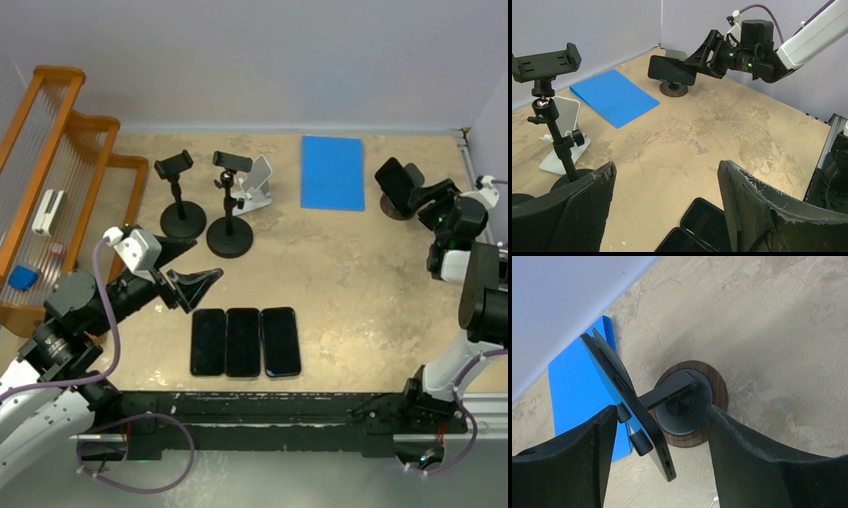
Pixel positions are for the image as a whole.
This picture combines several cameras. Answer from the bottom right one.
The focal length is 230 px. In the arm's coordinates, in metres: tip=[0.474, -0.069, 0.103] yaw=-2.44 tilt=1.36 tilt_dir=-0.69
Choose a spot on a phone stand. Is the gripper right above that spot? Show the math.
Phone stand: pixel (683, 408)
Where the gripper would land: (661, 409)
Error right in the image ≈ -0.033 m, after correcting for the viewing angle (in raw pixels, the point is right of the landing spot)
Error up in the image ≈ 0.026 m
Image right, in the arm's axes = (cos(yaw), sin(yaw)) = (cos(-2.44), sin(-2.44)) = (-0.764, -0.645)
Image up, in the arm's axes = (-sin(yaw), cos(yaw)) = (0.645, -0.764)
Move = error right * image right + error up * image up = -0.033 * (-0.764, -0.645) + 0.026 * (0.645, -0.764) = (0.042, 0.001) m
New position = tip + move = (0.474, -0.069) + (0.042, 0.001) = (0.516, -0.068) m
Distance to move = sqrt(0.042^2 + 0.001^2) = 0.042 m
Lined up (within 0.02 m)? 0.042 >= 0.02, so no
